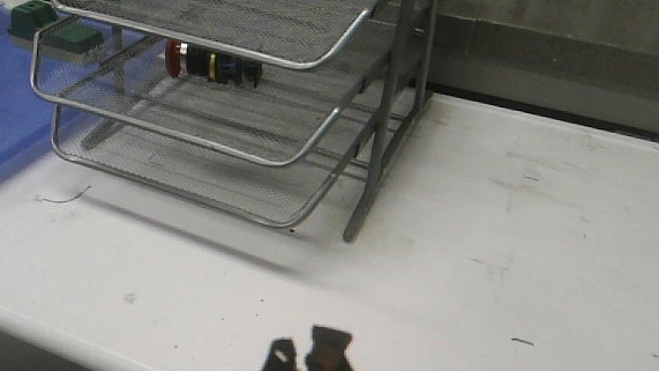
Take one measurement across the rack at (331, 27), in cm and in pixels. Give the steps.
True span ≈ 38.1 cm
Edge pixels: (33, 49), (423, 105)
Span in pixels = √((423 - 33)² + (105 - 49)²) = 394 px
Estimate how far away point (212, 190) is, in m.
0.519
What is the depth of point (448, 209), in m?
0.523
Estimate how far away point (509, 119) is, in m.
0.649
